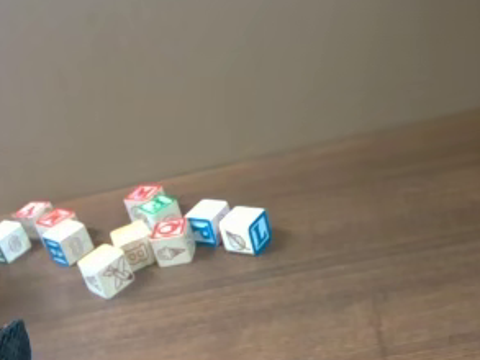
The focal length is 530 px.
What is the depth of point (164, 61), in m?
0.58
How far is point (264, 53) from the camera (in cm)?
58.7
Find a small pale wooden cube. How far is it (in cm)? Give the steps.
Pixel: (107, 274)
Endpoints: (91, 251), (120, 289)
Size in pixels = √((120 − 91)² + (289 − 251)²) = 48 px
Physical size ≈ 4.0 cm
Distance = focal length × physical size ÷ size in pixels = 530 × 4.0 ÷ 48 = 44.2 cm
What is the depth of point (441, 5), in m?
0.58
